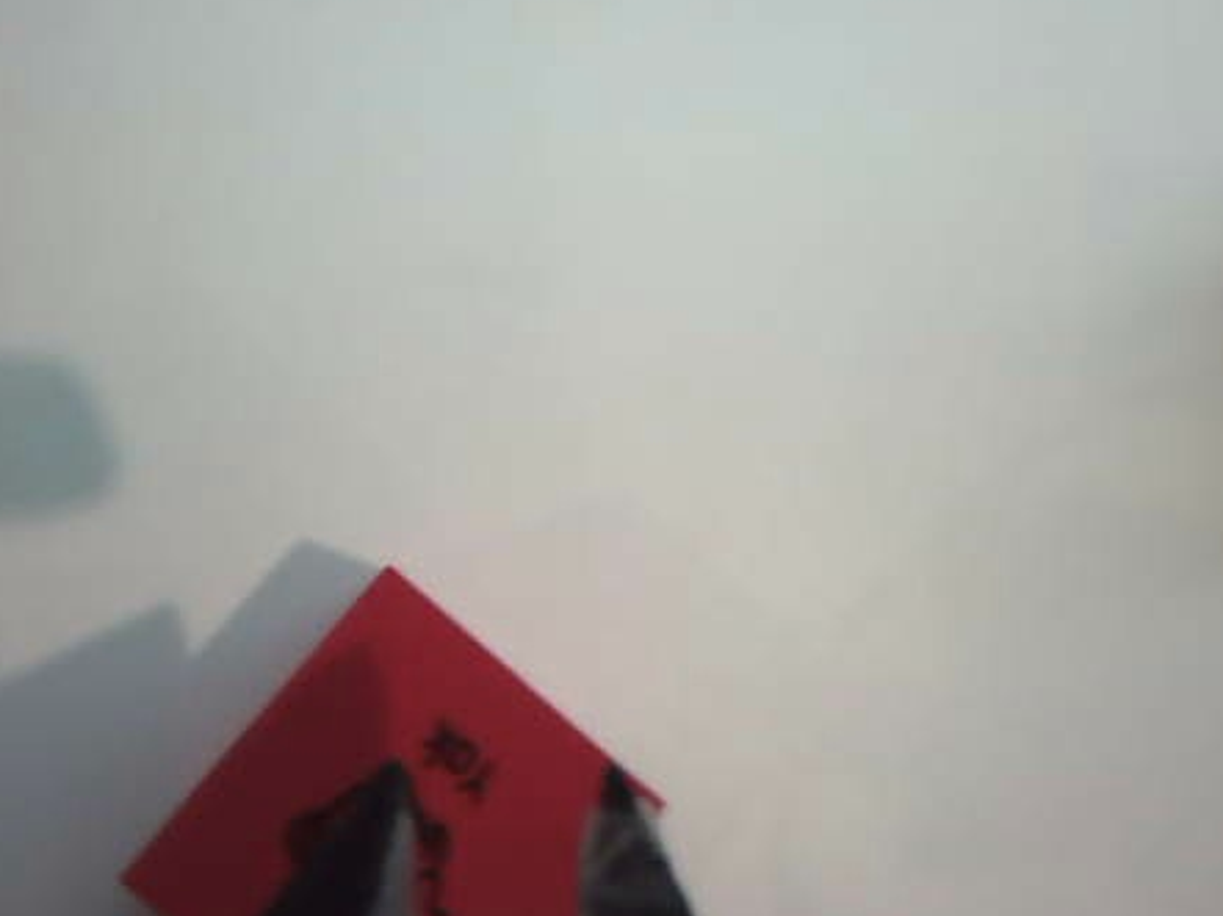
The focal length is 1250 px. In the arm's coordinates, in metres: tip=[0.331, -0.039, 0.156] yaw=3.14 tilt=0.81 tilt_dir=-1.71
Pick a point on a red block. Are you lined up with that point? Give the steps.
Red block: at (374, 682)
Spot straight below the gripper: (469, 764)
Offset right in the image: about -0.013 m
Offset up in the image: about 0.010 m
Image right, in the arm's axes = (cos(yaw), sin(yaw)) = (cos(3.14), sin(3.14)) = (-1.000, 0.002)
Image up, in the arm's axes = (-sin(yaw), cos(yaw)) = (-0.002, -1.000)
Move = offset right * image right + offset up * image up = -0.013 * (-1.000, 0.002) + 0.010 * (-0.002, -1.000) = (0.013, -0.010) m
Goal = tip + move = (0.331, -0.039) + (0.013, -0.010) = (0.344, -0.049) m
Distance to move = sqrt(0.013^2 + (-0.010)^2) = 0.016 m
Lined up (within 0.02 m)? 0.016 < 0.02, so yes
